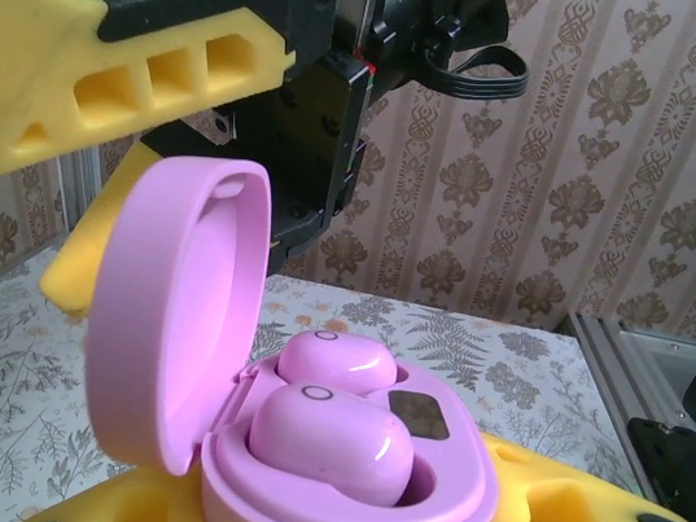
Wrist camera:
- farther target (the spot at [480, 390], the spot at [486, 128]): spot at [486, 128]
- depth at the spot at [274, 284] (cm): 65.9
- viewer distance to the spot at [539, 441] (cm): 48.1
